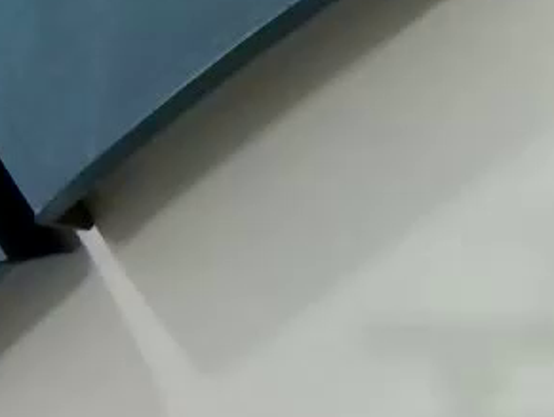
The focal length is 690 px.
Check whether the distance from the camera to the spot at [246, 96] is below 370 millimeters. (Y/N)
Y

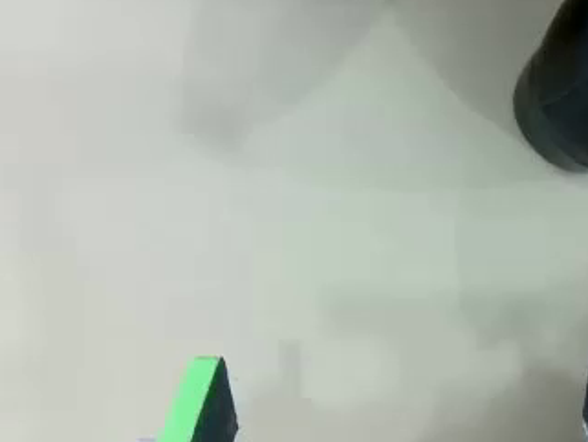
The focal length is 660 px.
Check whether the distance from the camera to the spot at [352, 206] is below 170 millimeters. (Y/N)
N

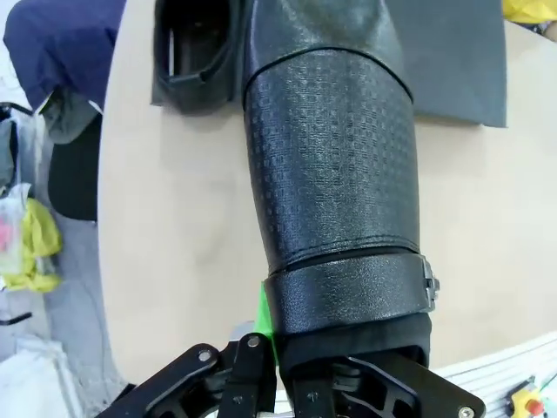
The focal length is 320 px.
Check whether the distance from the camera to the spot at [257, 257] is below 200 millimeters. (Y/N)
N

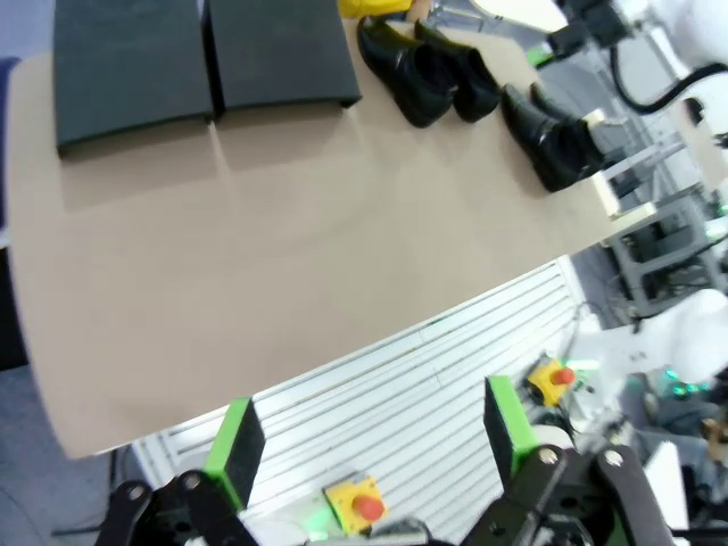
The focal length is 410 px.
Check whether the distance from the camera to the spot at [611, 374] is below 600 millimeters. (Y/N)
N

